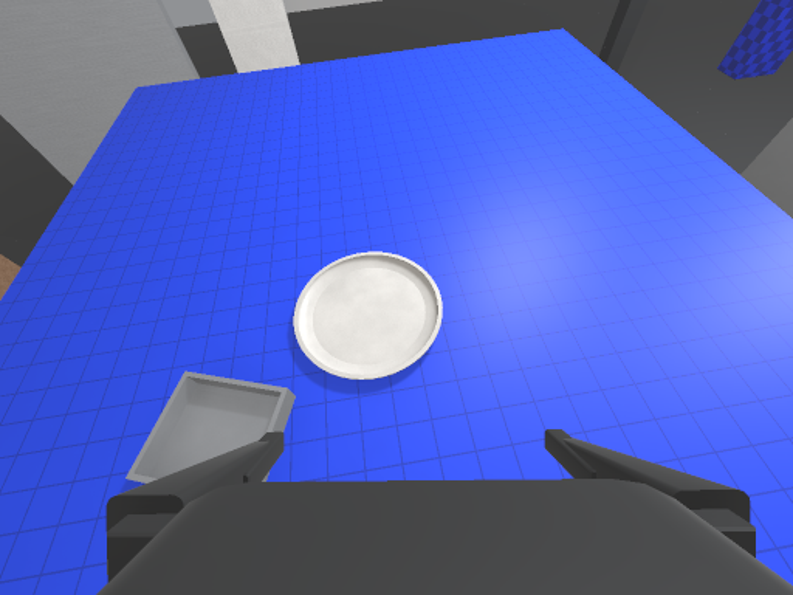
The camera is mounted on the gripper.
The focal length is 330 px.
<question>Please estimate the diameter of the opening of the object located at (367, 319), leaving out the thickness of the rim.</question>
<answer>15.9cm</answer>
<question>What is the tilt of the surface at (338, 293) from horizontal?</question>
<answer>0 deg</answer>
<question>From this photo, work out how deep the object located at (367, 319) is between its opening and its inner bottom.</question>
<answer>0.9cm</answer>
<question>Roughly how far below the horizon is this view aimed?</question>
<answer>56 deg</answer>
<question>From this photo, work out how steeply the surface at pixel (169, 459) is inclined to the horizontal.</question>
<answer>1 deg</answer>
